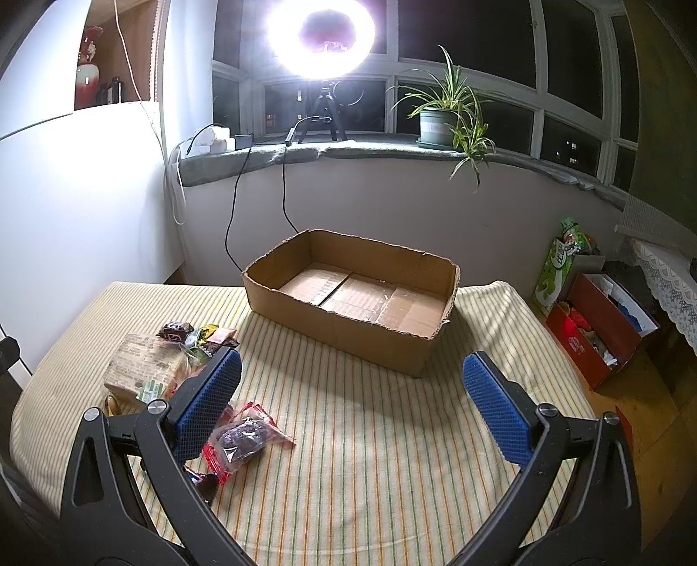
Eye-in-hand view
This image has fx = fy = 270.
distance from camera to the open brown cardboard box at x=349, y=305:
0.367 m
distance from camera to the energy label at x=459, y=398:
not found
